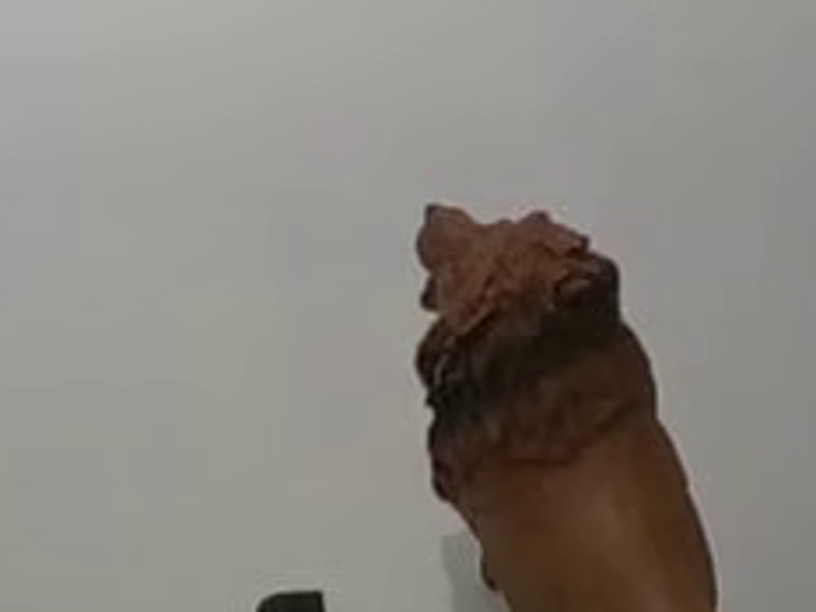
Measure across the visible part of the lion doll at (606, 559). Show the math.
Physical size ≈ 2.7 cm
Edge pixels: (502, 597), (703, 525)
Size in the image = √((703 - 502)² + (597 - 525)²) = 214 px
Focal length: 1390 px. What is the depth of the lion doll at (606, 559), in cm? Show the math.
Distance = focal length · physical size / size in the image = 1390 · 2.7 / 214 = 17.5 cm
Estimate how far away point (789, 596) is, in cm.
22.1
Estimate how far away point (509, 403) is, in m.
0.175
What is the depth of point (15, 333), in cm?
26.3
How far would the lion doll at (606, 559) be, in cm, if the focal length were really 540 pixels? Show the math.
Distance = focal length · physical size / size in the image = 540 · 2.7 / 214 = 6.8 cm
